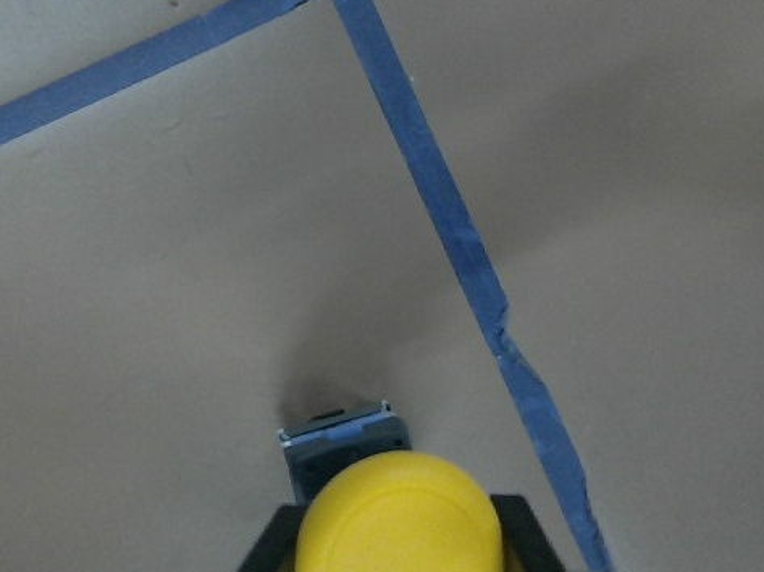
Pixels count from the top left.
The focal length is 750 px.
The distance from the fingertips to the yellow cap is 2.0 centimeters.
